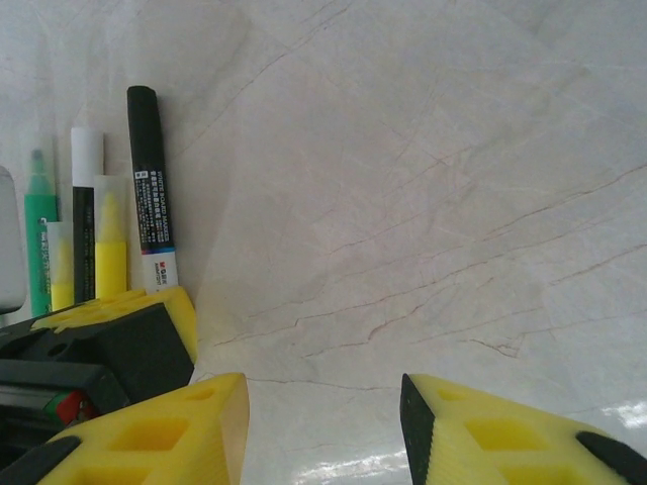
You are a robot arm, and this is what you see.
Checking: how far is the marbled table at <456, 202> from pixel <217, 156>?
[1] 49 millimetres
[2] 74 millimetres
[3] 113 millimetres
3
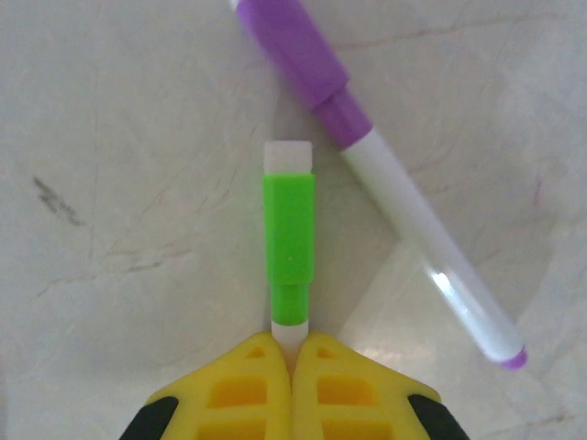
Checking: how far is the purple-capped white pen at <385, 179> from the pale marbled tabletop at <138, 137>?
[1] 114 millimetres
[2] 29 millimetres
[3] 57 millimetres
3
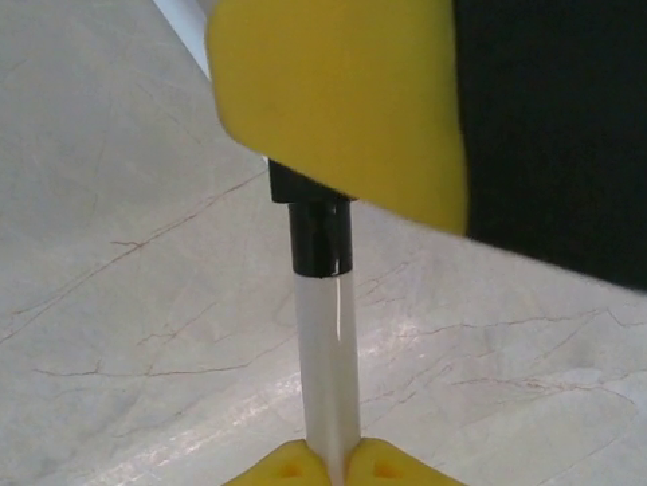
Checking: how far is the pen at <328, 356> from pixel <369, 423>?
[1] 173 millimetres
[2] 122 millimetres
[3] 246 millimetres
2
